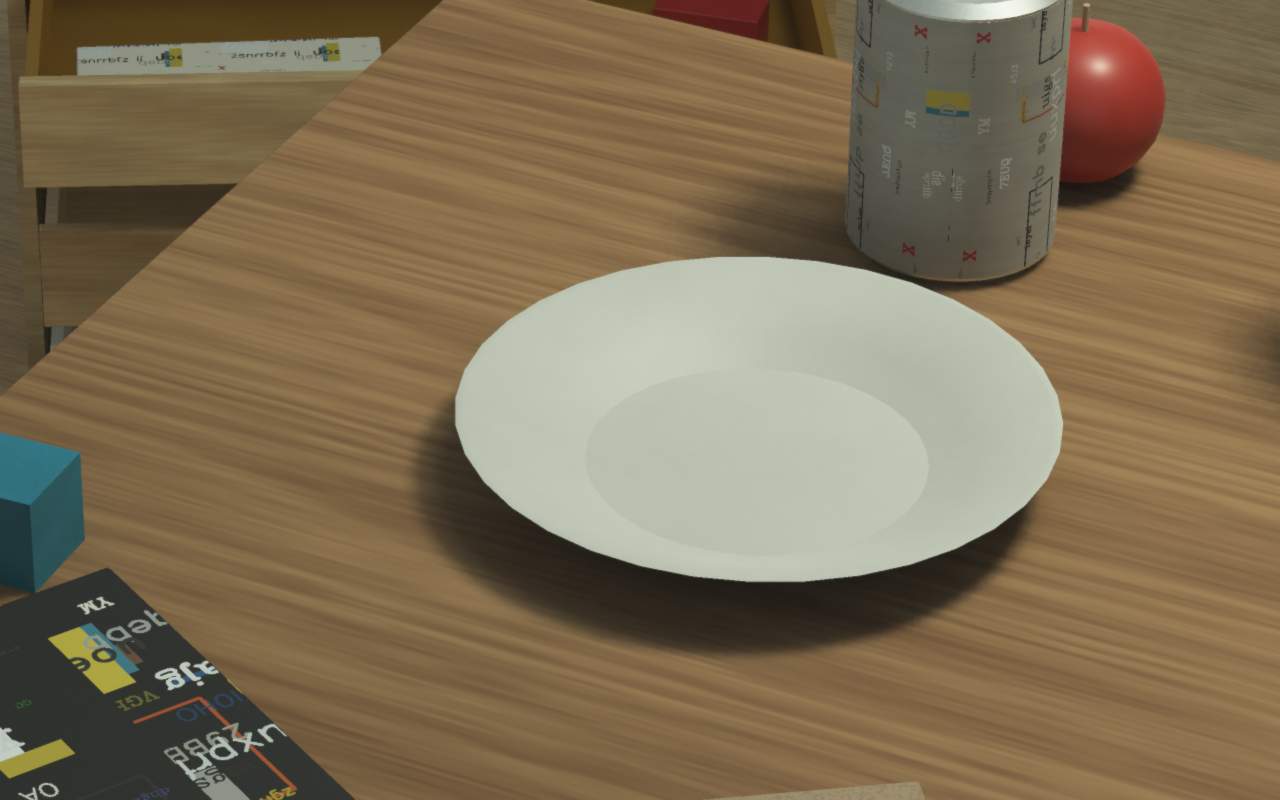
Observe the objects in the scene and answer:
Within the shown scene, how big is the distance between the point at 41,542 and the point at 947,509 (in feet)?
0.94

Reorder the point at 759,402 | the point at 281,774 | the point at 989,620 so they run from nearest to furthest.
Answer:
the point at 281,774
the point at 989,620
the point at 759,402

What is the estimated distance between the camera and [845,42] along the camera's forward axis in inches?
144.72

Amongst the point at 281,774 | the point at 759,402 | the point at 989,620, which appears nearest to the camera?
the point at 281,774

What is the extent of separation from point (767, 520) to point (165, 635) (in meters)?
0.20

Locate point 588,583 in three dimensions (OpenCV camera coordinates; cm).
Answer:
(-1.6, 5.8, 148.5)

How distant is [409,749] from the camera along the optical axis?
4.621ft

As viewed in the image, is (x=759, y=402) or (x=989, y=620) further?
(x=759, y=402)

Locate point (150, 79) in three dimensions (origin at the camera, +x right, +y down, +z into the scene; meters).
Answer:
(-0.298, -0.195, 2.877)

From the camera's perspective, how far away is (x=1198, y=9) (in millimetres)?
3734

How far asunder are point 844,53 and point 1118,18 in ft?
0.75

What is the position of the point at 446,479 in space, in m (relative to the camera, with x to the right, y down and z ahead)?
(-0.063, 0.026, 1.534)

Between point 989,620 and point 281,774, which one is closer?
point 281,774

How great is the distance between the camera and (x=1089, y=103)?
1.67 meters

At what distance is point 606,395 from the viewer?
1568 millimetres

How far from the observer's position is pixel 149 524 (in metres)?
1.51

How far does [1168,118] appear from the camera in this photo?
11.749 feet

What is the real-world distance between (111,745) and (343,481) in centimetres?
17.5

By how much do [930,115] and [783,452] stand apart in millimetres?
140

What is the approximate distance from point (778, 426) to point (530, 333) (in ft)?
0.29

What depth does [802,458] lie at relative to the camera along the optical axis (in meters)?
1.54

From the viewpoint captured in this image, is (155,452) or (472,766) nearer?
(472,766)

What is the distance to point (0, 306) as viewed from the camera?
130.57 inches
